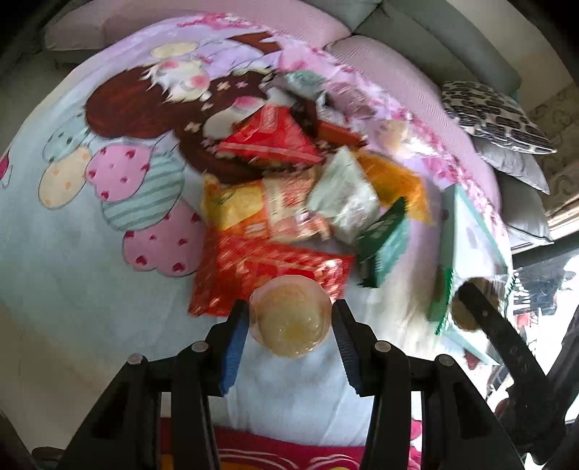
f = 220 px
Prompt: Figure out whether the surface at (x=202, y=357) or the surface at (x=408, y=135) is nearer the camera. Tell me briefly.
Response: That would be the surface at (x=202, y=357).

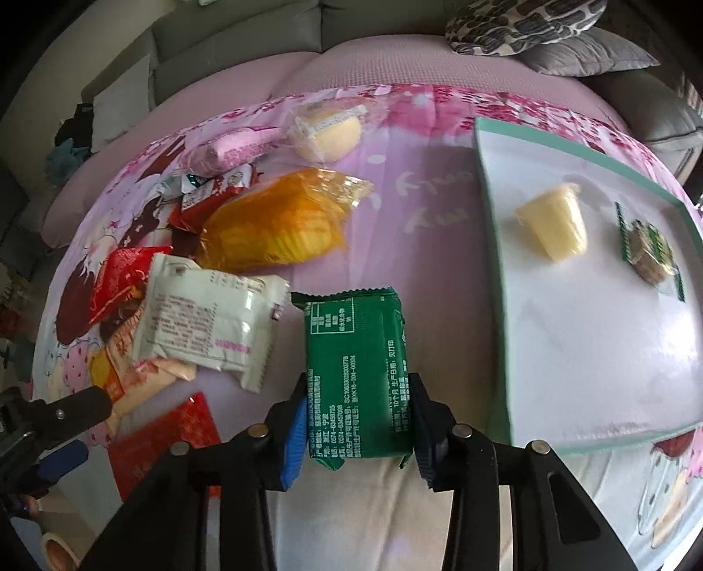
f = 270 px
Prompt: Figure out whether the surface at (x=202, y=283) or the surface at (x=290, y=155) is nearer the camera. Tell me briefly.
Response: That would be the surface at (x=202, y=283).

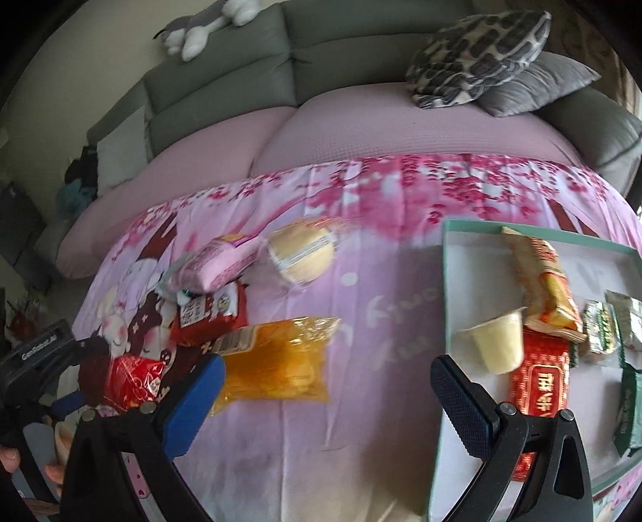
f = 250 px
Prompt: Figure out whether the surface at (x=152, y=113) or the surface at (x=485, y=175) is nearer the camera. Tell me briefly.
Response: That would be the surface at (x=485, y=175).

